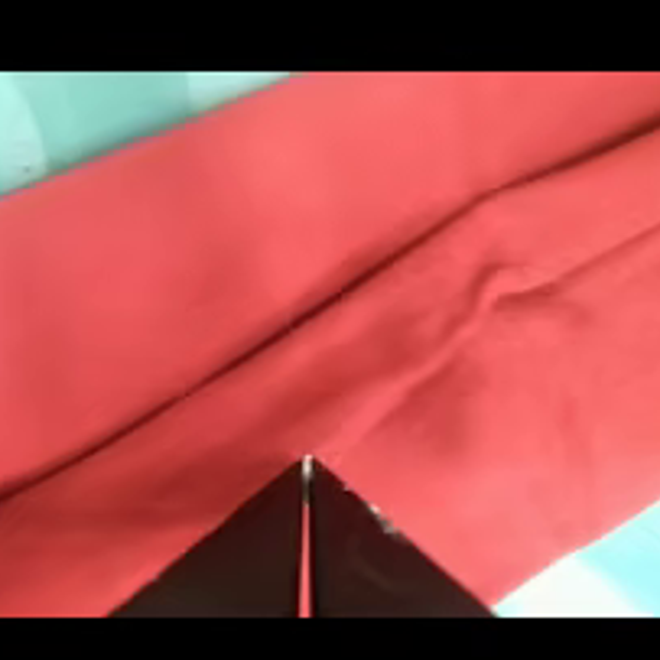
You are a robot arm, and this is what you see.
### Camera distance of the point at column 4, row 160? Roughly is fine. Don't use digits.
seventeen centimetres

### The point at column 89, row 105 and the point at column 50, row 118: distance? Roughly is fine. Don't use digits.
one centimetre

### Tell me if the point at column 89, row 105 is beyond 12 centimetres from the camera.
yes

### Under 40 centimetres from the camera, the point at column 186, row 144?
yes

### Depth to the point at column 4, row 95, please. Roughly is fine. Don't use digits.
seventeen centimetres

### From the camera's point of view, is the point at column 50, row 118 more than 37 centimetres away?
no

### Measure the straight-line distance from the point at column 11, row 164 to the point at column 186, row 144. Roughly is fine. Don't use digits.
four centimetres

